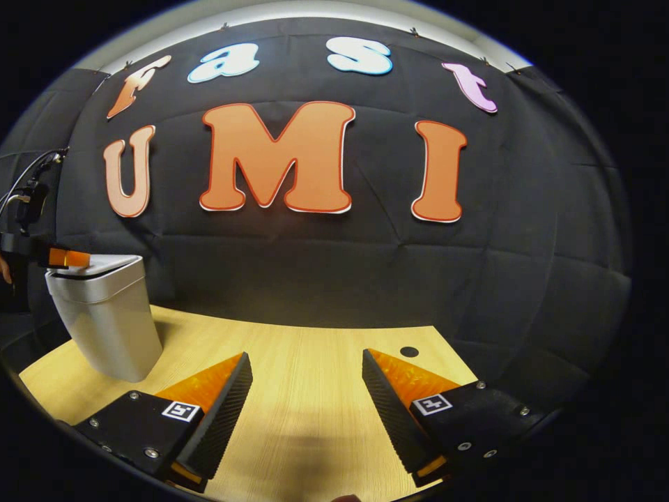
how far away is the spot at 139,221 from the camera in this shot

about 44.0 centimetres

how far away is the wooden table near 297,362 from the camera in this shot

about 47.5 centimetres

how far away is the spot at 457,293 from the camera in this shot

about 60.2 centimetres

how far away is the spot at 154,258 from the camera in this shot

about 48.3 centimetres

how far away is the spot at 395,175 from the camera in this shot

about 47.7 centimetres

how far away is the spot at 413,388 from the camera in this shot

about 8.7 centimetres

